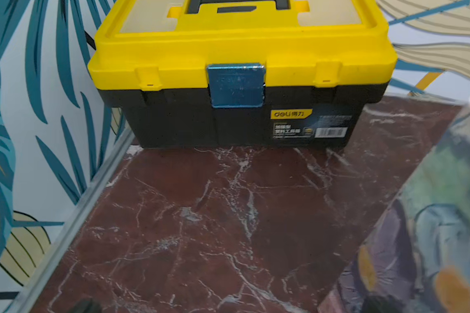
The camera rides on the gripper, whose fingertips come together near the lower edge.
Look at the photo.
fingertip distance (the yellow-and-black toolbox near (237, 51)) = 26cm
